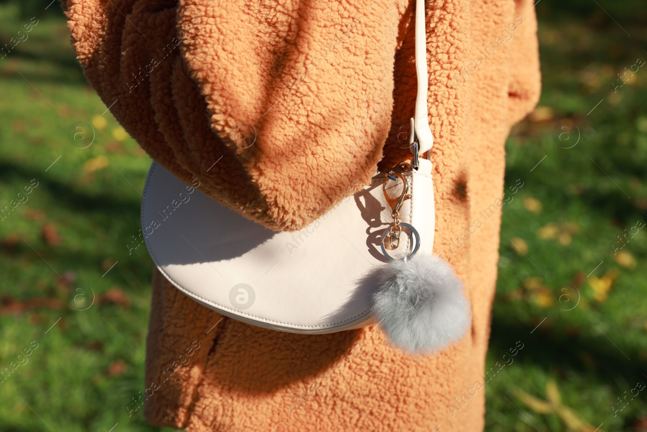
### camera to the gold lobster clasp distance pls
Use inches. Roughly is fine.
Roughly 22 inches.

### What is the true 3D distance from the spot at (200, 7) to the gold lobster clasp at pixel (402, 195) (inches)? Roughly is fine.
Roughly 8 inches.

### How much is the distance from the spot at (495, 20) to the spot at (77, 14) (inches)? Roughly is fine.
Roughly 14 inches.

